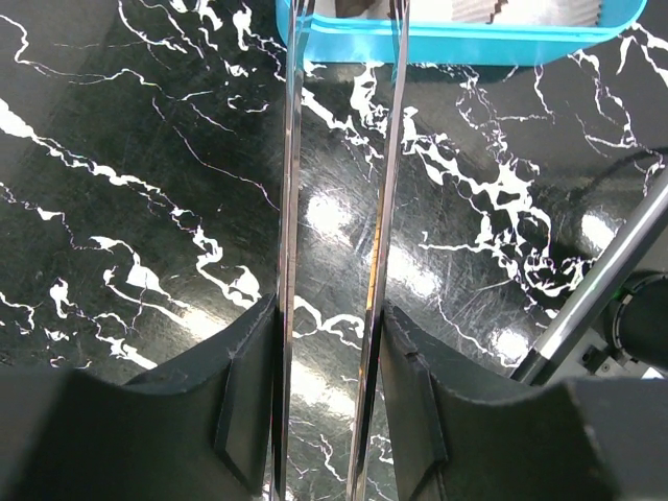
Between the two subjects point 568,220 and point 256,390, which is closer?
point 256,390

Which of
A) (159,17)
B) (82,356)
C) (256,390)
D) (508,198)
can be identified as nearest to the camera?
(256,390)

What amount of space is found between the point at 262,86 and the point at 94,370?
201 mm

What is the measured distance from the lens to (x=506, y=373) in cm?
30.1

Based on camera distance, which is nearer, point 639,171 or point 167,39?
point 167,39

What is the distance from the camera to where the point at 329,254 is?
26.1 centimetres

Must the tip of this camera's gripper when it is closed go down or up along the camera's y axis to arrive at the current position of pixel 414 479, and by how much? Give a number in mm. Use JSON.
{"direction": "down", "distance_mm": 30}

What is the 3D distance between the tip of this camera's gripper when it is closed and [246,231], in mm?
118

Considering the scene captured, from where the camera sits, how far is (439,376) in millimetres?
78

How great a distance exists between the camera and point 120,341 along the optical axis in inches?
9.82

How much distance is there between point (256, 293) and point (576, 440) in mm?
232

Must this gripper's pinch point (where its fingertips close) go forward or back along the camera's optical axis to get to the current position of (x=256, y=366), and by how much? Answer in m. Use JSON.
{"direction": "back", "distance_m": 0.047}

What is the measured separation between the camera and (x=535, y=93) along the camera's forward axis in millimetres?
263

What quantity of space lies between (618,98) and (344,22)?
8.22 inches

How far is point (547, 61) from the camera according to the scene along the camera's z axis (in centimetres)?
24.8

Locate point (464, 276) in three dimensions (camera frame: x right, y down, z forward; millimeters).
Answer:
(89, 15, 280)

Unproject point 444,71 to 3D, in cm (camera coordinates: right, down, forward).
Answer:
(6.7, -11.3, 25.0)

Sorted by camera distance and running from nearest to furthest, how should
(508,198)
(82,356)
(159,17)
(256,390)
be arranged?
(256,390), (159,17), (82,356), (508,198)

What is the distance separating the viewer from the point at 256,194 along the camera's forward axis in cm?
24.6

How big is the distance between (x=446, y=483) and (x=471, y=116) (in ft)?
0.780

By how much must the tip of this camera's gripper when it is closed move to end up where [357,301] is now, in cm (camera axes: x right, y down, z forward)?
(1.6, 1.2, 12.1)

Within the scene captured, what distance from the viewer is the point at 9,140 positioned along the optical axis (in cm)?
21.9

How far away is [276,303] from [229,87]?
0.154 meters

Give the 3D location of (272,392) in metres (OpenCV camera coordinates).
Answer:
(-0.020, 0.044, 0.129)

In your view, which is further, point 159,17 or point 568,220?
point 568,220

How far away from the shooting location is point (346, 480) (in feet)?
0.968

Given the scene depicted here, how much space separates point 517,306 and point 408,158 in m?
0.134
